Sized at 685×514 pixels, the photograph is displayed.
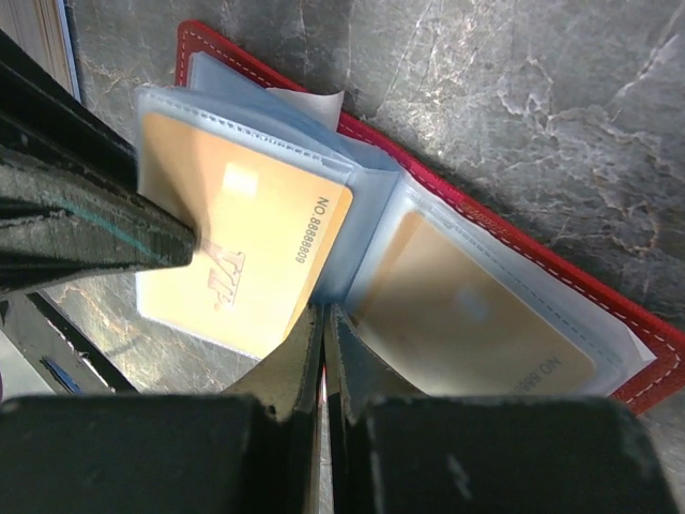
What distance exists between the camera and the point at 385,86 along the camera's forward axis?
11.2 centimetres

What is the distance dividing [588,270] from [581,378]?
24 millimetres

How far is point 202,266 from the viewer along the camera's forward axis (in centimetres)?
14.0

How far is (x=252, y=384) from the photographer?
0.271 ft

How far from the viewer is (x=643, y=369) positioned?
0.329 feet

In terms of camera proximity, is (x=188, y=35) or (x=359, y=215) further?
(x=188, y=35)

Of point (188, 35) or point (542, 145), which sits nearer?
point (542, 145)

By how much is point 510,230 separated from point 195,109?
0.077 meters

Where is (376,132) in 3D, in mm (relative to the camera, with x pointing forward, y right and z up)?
(117, 8, 32)

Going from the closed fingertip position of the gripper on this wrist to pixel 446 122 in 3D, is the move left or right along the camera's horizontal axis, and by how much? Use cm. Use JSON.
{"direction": "right", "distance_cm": 3.0}

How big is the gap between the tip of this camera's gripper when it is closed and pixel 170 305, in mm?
54

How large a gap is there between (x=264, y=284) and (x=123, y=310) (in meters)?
0.164

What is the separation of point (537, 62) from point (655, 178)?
31 mm

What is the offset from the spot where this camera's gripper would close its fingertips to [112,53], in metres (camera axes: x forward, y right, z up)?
(0.019, -0.080, 0.094)

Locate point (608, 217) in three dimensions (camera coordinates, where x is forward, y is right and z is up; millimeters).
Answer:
(96, 54, 8)

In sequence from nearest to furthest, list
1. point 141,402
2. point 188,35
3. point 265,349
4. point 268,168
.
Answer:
point 141,402 < point 268,168 < point 188,35 < point 265,349

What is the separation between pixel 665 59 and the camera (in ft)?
0.264

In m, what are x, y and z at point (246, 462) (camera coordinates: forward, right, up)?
(0.034, -0.007, -0.015)

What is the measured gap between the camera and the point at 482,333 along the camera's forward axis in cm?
11.5

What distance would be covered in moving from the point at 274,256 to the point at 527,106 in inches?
2.91

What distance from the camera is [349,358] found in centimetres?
9.7

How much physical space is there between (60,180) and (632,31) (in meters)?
0.116

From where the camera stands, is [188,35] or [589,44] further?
[188,35]

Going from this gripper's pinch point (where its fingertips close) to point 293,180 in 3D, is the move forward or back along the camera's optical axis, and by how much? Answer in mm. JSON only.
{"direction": "back", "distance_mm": 36}

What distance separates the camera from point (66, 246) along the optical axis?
11.5 cm

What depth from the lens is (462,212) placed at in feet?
0.361

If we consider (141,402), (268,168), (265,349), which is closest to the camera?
(141,402)
